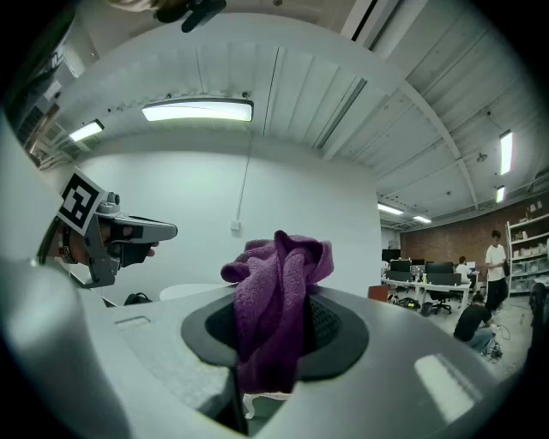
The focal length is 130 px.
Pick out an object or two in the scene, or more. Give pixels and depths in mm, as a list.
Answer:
- cloth (279, 295): 86 mm

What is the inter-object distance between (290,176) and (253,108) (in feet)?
2.57

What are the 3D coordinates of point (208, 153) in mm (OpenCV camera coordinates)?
(-758, -761, 1280)

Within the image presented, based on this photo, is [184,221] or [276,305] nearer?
[276,305]

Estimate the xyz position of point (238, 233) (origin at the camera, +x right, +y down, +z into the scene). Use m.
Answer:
(-0.341, 0.131, 1.173)

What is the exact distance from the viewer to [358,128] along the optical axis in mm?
1187

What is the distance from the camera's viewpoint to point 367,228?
1.49 m

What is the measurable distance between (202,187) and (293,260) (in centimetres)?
137.5

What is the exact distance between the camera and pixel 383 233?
458.3cm

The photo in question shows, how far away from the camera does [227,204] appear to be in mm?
1210

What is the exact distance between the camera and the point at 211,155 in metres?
1.28

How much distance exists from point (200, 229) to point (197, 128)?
1.33 m

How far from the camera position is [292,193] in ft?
4.51

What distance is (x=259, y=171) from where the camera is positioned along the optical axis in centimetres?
135.6

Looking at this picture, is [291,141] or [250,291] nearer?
[250,291]

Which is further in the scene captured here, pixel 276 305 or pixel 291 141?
pixel 291 141

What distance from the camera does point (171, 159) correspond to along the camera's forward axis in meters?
1.17

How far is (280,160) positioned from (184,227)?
1.26 m
